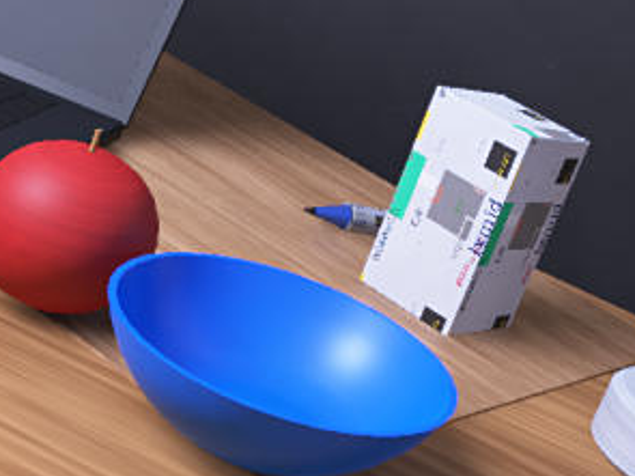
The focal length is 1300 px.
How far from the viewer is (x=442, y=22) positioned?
3.883 feet

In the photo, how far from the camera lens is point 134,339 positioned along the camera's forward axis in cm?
48.0

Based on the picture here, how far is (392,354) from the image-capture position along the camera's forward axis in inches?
22.67

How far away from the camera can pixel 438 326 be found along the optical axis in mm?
721

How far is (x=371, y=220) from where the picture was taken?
829 mm

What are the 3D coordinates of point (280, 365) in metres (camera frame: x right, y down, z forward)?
(-0.016, 0.056, 0.583)

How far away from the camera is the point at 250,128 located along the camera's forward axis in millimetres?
983

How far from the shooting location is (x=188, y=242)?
2.347 ft

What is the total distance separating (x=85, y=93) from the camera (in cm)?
83.9

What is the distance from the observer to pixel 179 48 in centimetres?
127.5
